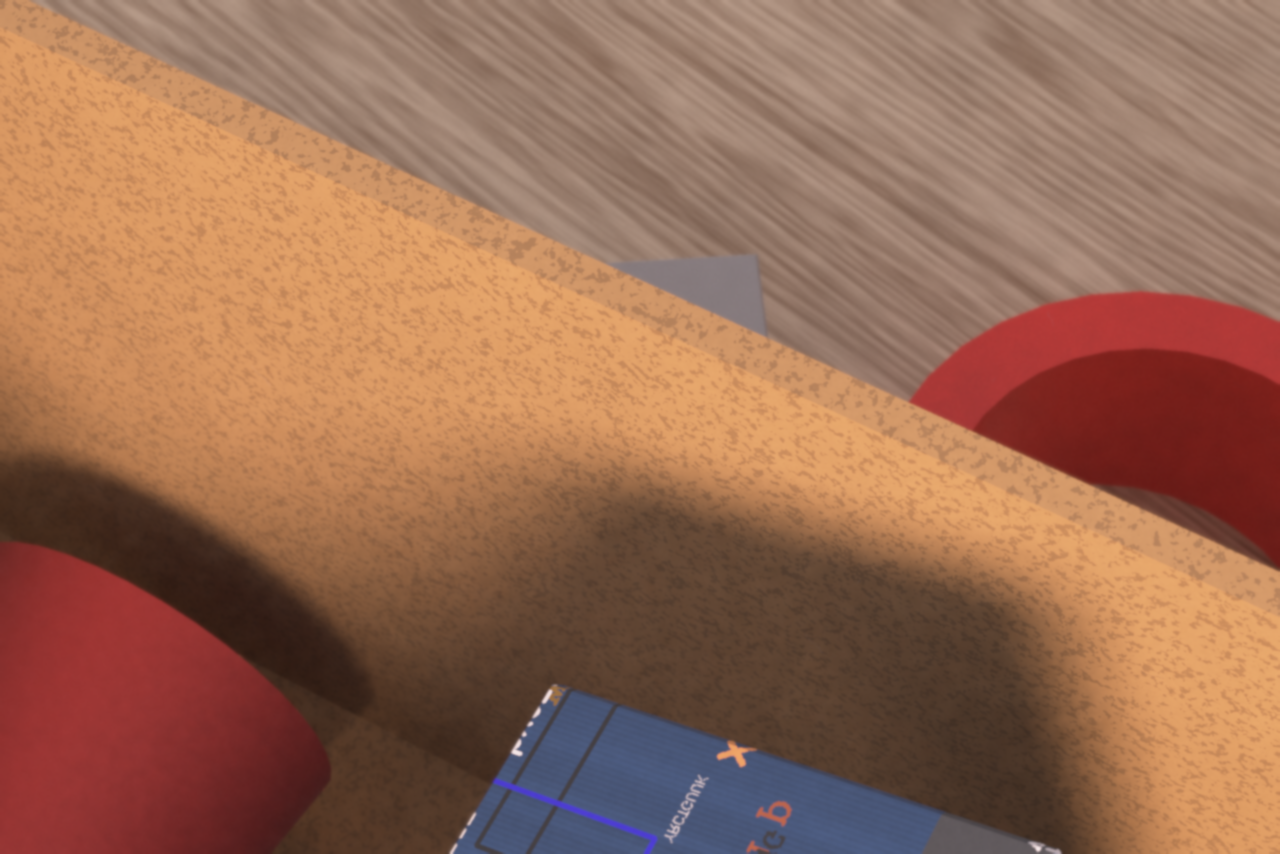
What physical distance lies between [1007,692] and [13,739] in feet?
0.491

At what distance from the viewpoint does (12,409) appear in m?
0.410

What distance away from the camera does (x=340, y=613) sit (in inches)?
16.13

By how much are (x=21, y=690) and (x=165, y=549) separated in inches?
2.17

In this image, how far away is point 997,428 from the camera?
0.439 m

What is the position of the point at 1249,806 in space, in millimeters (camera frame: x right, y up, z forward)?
(74, -46, 309)

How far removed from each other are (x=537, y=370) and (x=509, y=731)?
11.8cm

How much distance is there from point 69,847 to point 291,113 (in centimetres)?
19.3

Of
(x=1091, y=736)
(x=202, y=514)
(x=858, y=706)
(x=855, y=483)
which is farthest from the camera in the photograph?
(x=202, y=514)

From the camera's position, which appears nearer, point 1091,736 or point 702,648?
point 1091,736

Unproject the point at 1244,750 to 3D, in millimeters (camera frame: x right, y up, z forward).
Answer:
(71, -38, 299)

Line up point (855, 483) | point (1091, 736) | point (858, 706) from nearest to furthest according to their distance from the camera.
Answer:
point (855, 483), point (1091, 736), point (858, 706)

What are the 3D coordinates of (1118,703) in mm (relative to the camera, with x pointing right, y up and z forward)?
(58, -33, 305)

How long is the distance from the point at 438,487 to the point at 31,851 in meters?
0.082

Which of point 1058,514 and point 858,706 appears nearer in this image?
point 1058,514

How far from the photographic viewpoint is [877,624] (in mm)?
320

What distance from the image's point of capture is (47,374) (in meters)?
0.391

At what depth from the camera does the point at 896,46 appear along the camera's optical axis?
52.7 centimetres

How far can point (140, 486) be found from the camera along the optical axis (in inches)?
16.10

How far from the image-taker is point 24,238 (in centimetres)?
35.5

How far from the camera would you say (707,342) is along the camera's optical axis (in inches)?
11.35

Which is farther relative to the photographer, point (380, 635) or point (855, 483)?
point (380, 635)

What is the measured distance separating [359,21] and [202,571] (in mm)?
150
